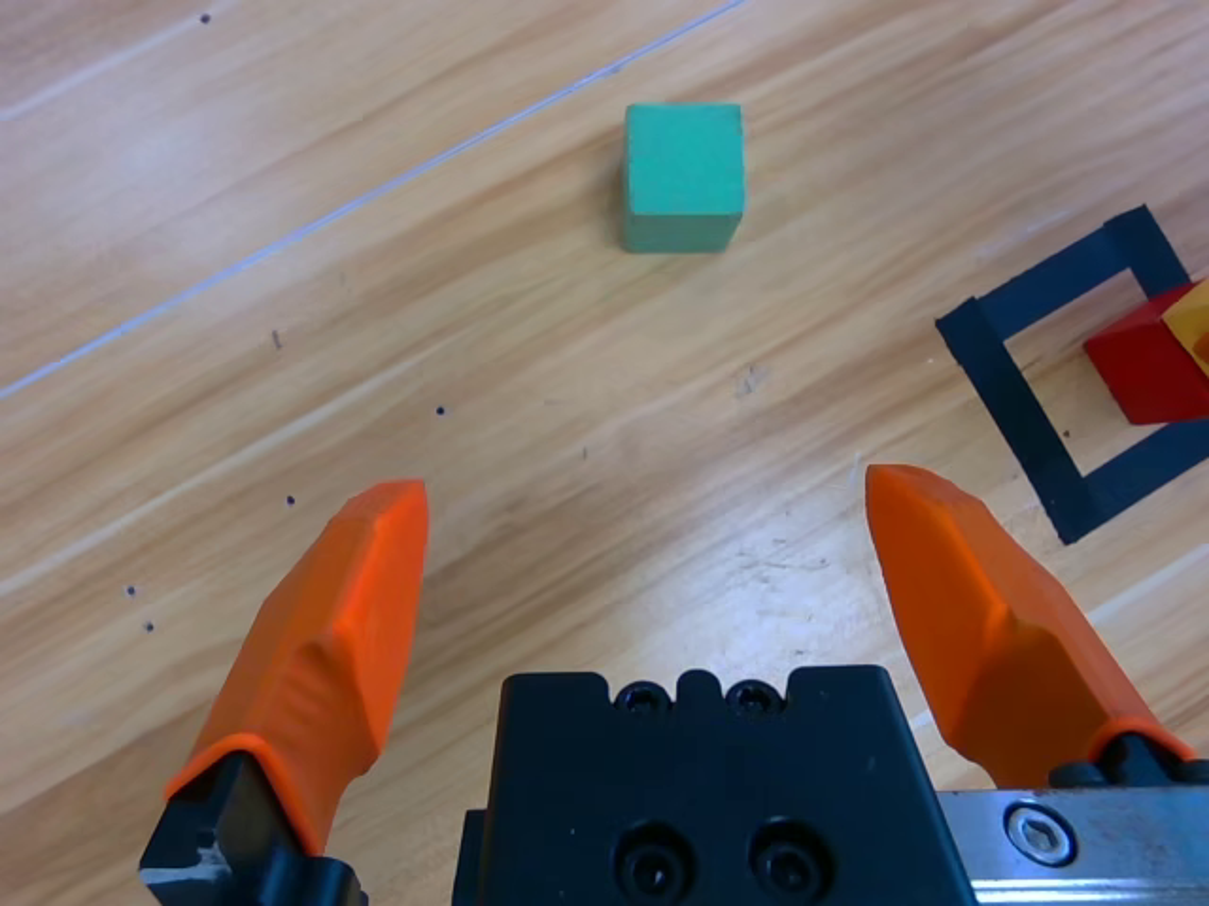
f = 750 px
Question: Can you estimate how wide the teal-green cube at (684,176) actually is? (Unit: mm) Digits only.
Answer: 44

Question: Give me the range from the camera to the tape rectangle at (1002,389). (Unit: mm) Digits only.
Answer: 296

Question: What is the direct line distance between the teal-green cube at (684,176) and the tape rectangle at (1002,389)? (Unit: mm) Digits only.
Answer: 154

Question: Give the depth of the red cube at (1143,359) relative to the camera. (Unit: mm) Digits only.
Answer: 274

